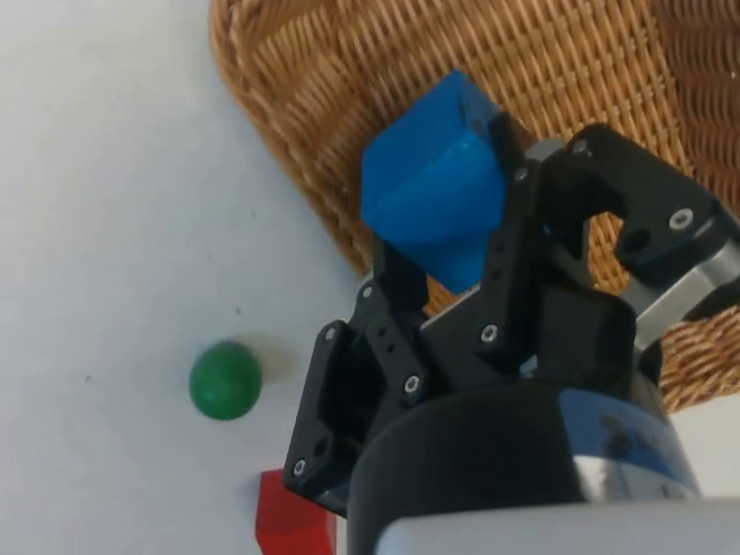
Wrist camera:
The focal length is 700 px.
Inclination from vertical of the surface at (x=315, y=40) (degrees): 35
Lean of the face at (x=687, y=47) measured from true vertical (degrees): 11
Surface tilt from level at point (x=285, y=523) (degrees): 85
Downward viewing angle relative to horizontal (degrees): 52
